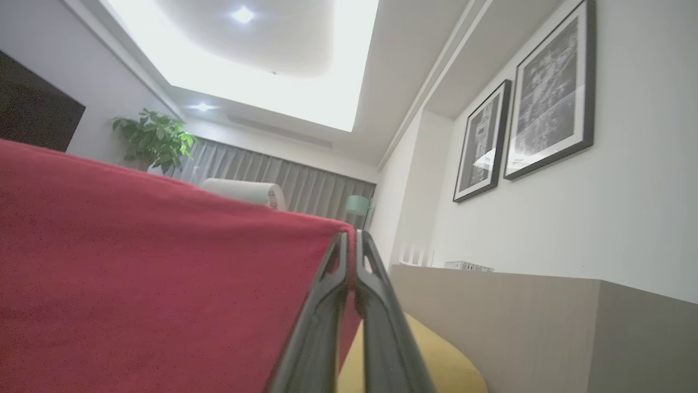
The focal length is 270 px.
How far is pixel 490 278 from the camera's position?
2.446 feet

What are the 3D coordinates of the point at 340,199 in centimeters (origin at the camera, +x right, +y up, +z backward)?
(-13.1, 28.4, -403.0)

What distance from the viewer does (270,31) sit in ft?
7.204

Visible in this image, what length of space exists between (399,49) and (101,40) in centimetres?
274.5

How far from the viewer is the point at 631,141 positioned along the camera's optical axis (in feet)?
2.293

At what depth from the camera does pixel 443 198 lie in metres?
2.009

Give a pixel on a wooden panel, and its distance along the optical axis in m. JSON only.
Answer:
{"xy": [518, 316], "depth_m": 0.608}

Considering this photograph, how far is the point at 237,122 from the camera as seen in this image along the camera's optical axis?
3976mm

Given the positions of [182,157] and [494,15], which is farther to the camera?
[182,157]

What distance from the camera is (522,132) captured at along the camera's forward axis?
1164mm

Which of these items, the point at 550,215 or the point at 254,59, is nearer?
the point at 550,215

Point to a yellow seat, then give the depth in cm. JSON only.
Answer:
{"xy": [435, 360], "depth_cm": 59.1}

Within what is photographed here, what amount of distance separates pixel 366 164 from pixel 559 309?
374.0 centimetres

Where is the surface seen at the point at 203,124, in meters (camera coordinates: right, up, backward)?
(-2.170, 1.398, -3.973)

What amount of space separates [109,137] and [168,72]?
99.8 centimetres

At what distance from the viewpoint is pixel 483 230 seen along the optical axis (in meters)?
1.331

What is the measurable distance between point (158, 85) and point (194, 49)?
938 mm

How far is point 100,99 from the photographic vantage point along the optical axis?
8.339ft
